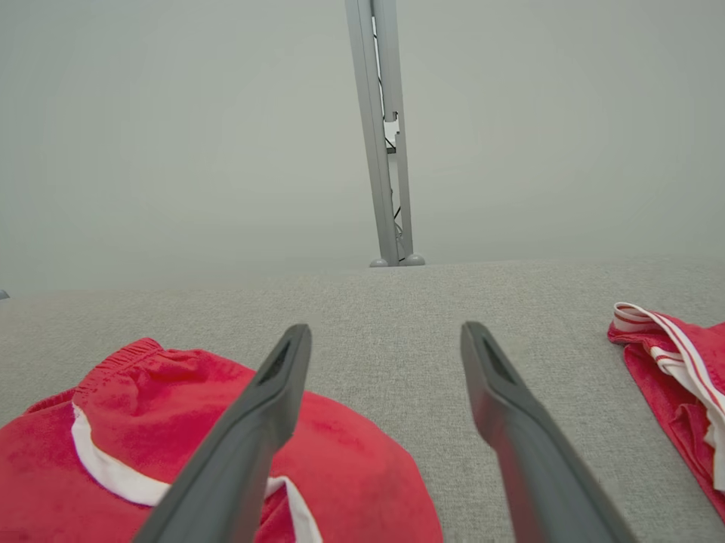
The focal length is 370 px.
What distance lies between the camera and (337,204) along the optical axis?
719 millimetres

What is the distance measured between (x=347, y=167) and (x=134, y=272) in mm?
545

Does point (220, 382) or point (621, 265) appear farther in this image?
point (621, 265)

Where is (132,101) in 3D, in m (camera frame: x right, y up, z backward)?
(-0.398, 0.294, -0.681)

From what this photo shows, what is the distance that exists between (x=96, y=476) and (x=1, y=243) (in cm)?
98.8

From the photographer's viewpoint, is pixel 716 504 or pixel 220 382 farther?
pixel 220 382

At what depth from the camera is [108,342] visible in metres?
0.365

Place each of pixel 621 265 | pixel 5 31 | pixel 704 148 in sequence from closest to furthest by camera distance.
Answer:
pixel 621 265
pixel 704 148
pixel 5 31

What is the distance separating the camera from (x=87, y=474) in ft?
0.594

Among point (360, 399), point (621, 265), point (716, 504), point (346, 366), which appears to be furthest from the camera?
point (621, 265)

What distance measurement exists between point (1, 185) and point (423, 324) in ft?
3.135

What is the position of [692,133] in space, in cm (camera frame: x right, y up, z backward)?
(52.2, 22.2, -56.9)

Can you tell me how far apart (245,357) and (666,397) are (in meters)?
0.302

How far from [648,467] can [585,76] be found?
0.584m

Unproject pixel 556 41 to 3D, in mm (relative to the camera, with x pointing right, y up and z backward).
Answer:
(284, 338, -552)

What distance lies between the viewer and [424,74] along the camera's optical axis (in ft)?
1.985

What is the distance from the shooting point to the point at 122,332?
0.379 metres

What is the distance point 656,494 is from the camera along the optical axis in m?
0.169

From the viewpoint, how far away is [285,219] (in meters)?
0.746

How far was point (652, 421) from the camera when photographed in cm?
20.5

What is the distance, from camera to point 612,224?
2.156ft

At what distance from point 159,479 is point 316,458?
0.286 ft

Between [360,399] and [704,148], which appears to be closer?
[360,399]
